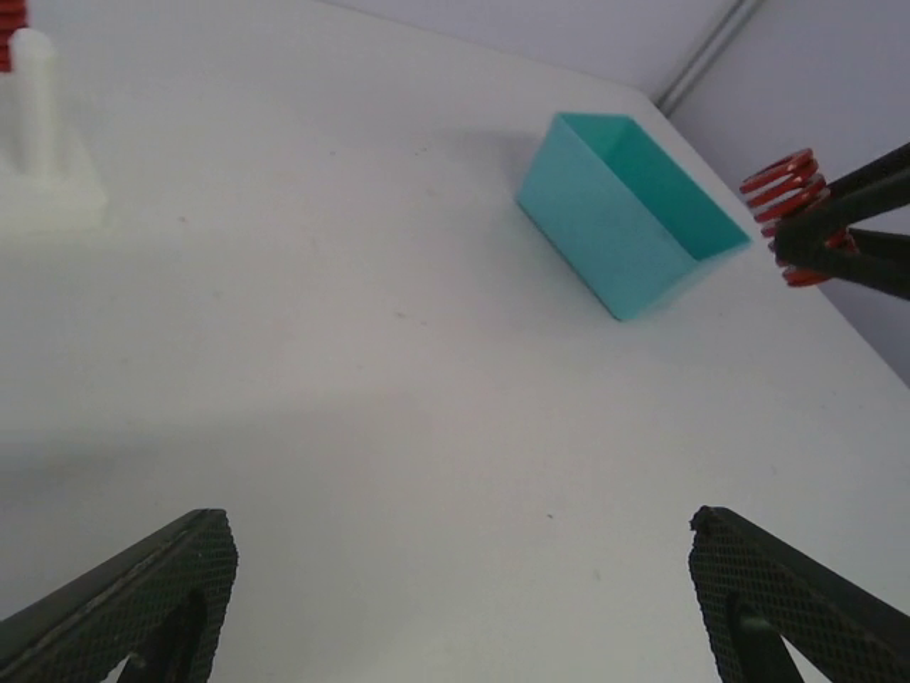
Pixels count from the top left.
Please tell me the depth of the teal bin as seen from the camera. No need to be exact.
36 cm
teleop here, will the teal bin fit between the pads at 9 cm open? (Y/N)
N
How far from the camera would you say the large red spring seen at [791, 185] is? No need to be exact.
22 cm
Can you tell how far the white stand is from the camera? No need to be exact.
23 cm
